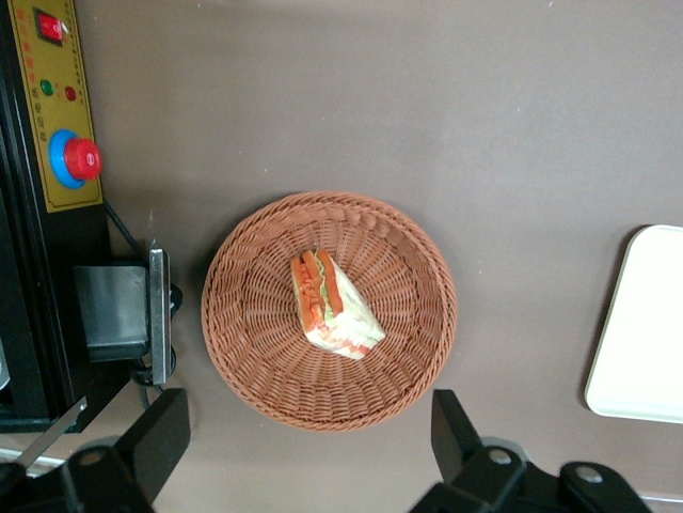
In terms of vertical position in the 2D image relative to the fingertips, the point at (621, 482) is further down.
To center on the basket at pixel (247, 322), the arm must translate left.
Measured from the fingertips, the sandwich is 0.242 m away.
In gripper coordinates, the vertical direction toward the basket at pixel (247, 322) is down.
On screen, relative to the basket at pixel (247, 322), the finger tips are lower.
